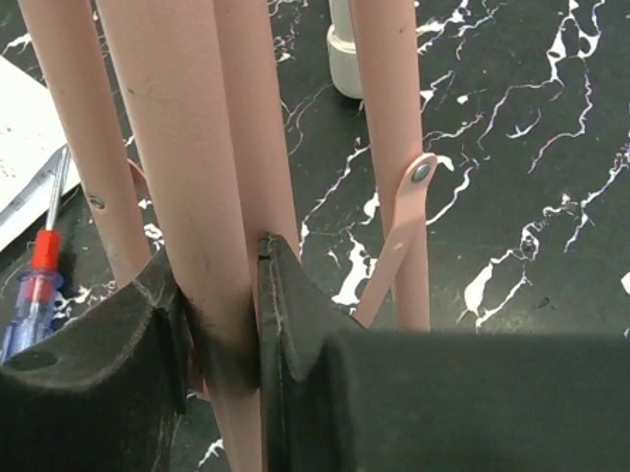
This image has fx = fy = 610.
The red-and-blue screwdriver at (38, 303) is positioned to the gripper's left.
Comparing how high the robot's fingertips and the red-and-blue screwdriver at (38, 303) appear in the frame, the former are higher.
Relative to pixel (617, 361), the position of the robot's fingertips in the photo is higher.
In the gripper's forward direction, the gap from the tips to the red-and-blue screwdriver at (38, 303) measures 73 mm.
